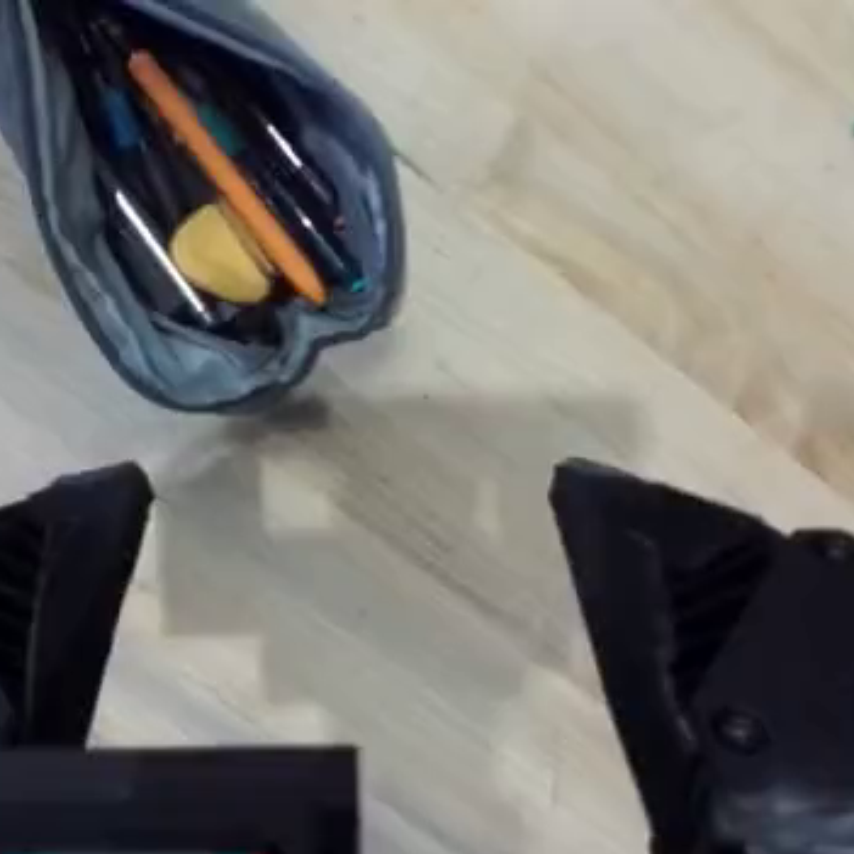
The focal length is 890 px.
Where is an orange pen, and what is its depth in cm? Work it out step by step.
Pixel: (173, 108)
Endpoints: (134, 53), (320, 302)
Size in the image = √((320 - 134)² + (302 - 53)²) = 311 px
Physical size ≈ 11.5 cm
Distance from the camera = focal length × physical size / size in the image = 890 × 11.5 / 311 = 32.9 cm
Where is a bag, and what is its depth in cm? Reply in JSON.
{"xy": [195, 368], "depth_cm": 31.9}
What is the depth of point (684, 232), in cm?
38.5
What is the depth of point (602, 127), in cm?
38.2
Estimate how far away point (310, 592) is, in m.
0.380
